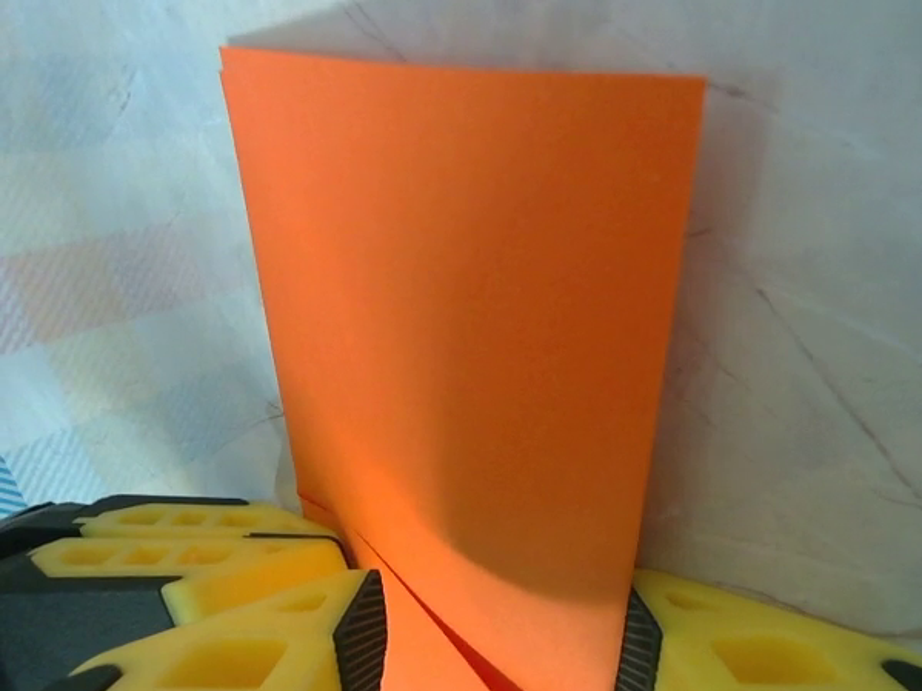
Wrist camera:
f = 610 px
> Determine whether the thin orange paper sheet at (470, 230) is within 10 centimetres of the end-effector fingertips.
Yes
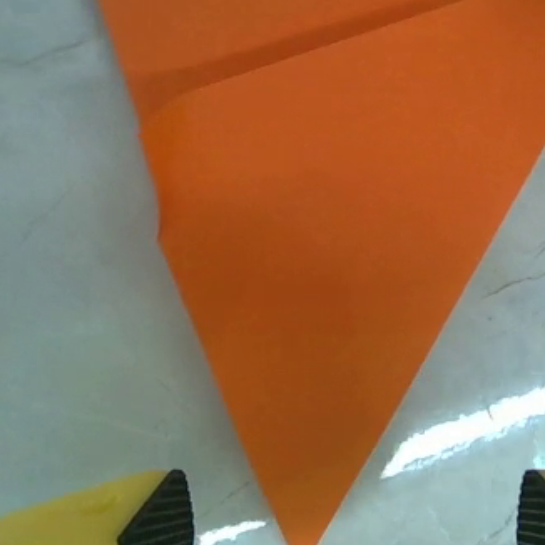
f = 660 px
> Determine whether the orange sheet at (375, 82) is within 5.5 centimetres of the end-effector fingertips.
No
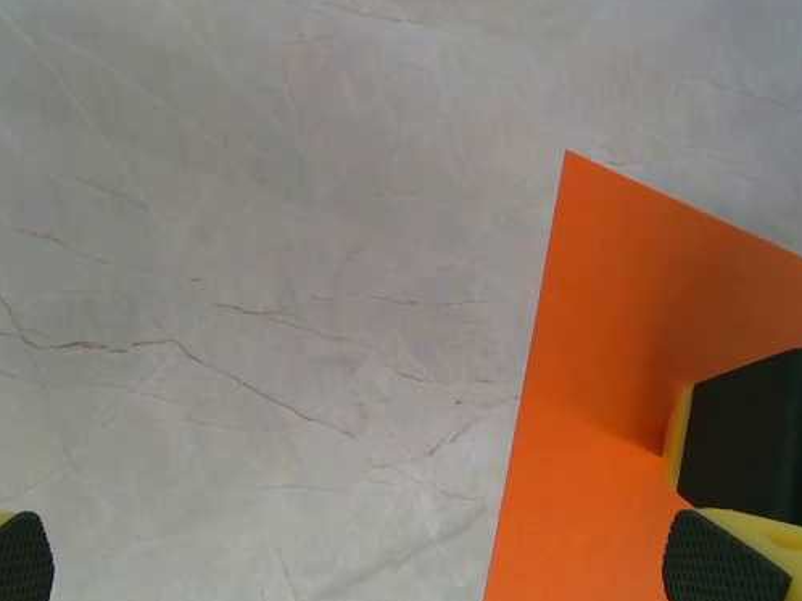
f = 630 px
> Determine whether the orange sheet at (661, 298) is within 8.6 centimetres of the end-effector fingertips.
No
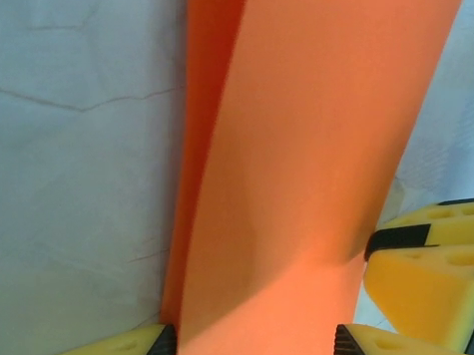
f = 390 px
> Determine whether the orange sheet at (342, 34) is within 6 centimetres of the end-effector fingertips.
No
